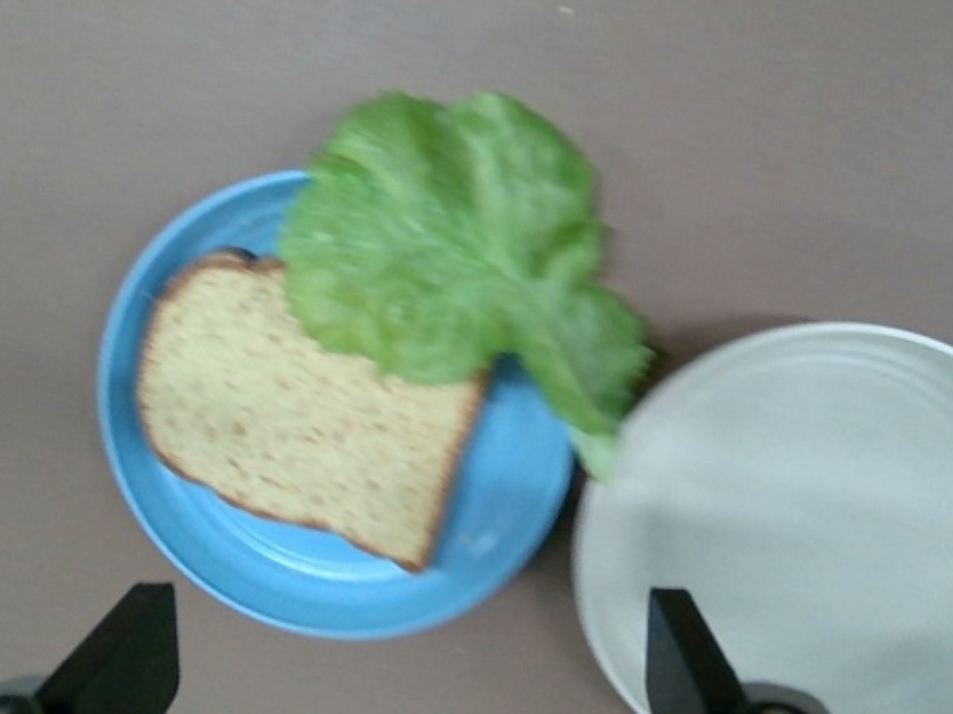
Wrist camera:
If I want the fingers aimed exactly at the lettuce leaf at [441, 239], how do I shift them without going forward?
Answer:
0.001 m right, then 0.071 m up
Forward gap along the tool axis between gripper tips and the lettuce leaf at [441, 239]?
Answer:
0.148 m
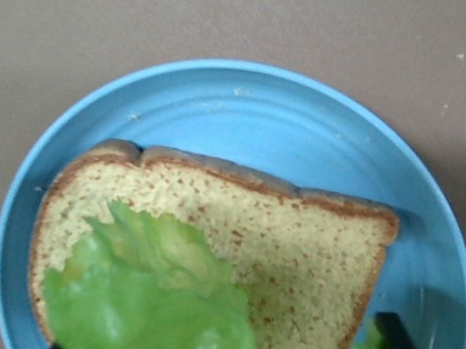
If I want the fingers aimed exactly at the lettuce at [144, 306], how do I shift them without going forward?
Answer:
0.022 m left, then 0.027 m up
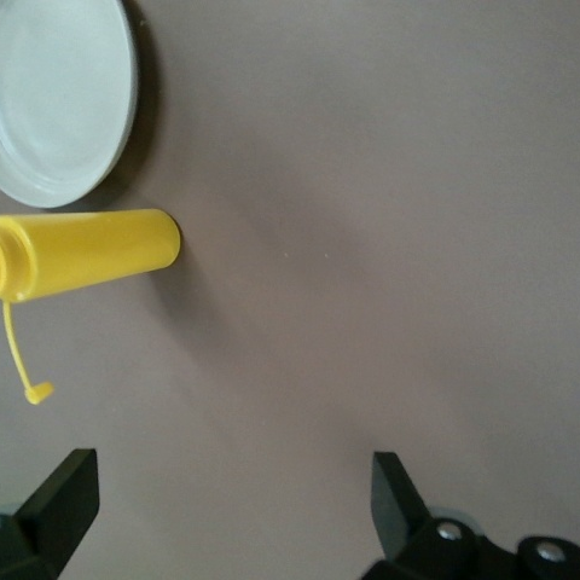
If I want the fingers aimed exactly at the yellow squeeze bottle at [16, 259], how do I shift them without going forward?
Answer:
0.119 m left, then 0.067 m up
